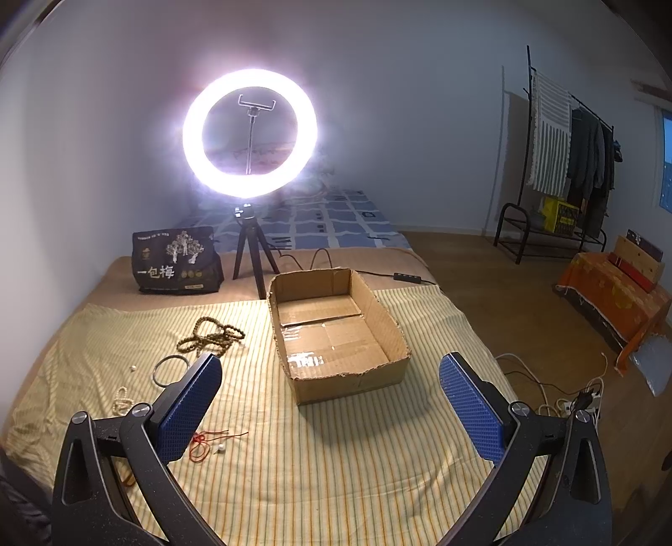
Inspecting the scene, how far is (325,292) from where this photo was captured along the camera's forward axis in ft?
1.763

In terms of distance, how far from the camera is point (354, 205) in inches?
52.29

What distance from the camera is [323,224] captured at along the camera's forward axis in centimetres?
102.1

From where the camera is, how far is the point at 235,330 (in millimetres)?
421

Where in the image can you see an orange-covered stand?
(618, 290)

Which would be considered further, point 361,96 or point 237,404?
point 361,96

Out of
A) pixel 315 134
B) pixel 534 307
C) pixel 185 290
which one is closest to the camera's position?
pixel 315 134

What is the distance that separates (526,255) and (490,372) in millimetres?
1798

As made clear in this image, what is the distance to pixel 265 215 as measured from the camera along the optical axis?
1.117 meters

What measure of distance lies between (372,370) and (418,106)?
1839 mm

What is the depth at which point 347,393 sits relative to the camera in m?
0.327

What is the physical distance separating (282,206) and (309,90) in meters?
0.879

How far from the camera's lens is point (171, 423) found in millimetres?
62

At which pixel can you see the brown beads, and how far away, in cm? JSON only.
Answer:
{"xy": [210, 336], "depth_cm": 41.7}

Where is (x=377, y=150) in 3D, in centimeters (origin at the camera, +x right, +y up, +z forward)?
(32.3, 88.4, 160.9)

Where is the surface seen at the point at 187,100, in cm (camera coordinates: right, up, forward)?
(-75.5, 94.6, 97.0)

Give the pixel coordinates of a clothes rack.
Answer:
(567, 160)

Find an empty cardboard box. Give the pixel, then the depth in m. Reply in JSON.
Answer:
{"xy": [370, 294], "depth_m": 0.456}

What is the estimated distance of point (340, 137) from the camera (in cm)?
155.0

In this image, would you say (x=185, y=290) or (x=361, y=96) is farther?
(x=361, y=96)

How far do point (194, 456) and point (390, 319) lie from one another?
0.346 meters
